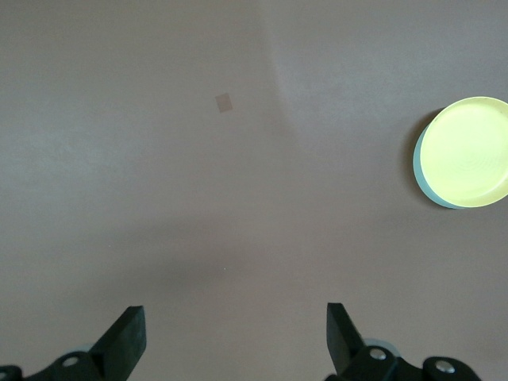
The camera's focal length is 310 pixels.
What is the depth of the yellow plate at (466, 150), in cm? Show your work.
Actual span ≈ 18.6 cm
Opposite edges: (460, 100), (460, 208)
Span in pixels = 208 − 100 = 108 px
Depth = focal length × actual span ÷ span in pixels = 310 × 18.6 ÷ 108 = 53.4 cm
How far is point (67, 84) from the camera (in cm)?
54.4
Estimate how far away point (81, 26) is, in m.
0.531
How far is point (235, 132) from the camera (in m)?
0.549
